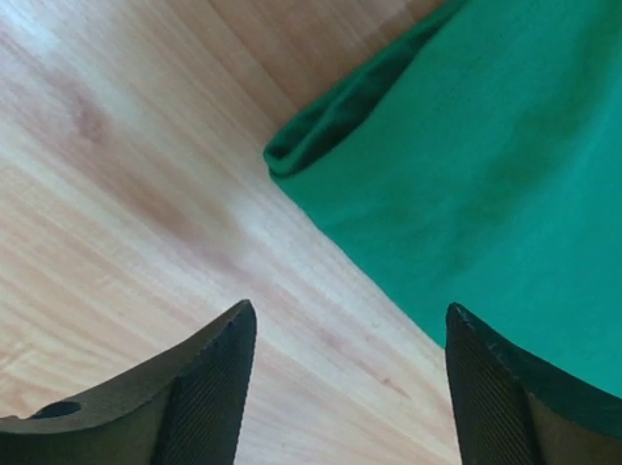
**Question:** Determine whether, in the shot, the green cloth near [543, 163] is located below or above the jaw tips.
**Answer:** Above

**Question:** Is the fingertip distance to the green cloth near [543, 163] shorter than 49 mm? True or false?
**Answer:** False

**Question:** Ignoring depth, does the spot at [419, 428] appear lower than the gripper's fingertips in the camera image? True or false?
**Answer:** True

